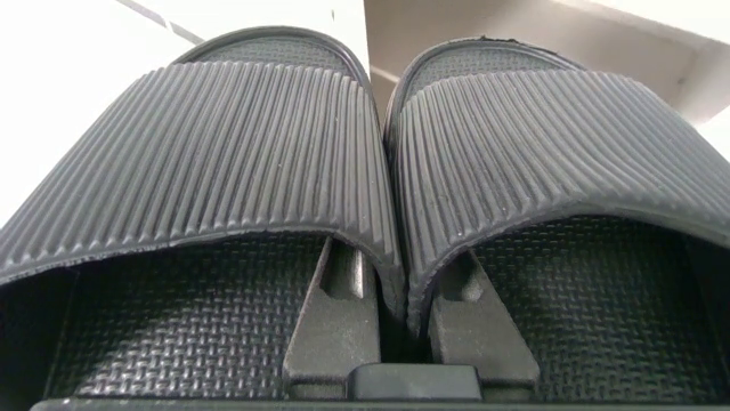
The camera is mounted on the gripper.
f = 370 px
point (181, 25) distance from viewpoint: 102 centimetres
